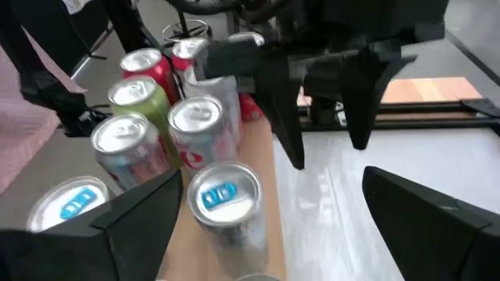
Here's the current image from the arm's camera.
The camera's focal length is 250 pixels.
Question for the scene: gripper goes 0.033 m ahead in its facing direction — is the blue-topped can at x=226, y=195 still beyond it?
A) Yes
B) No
A
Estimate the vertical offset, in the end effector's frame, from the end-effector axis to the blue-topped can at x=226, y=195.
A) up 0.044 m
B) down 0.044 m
B
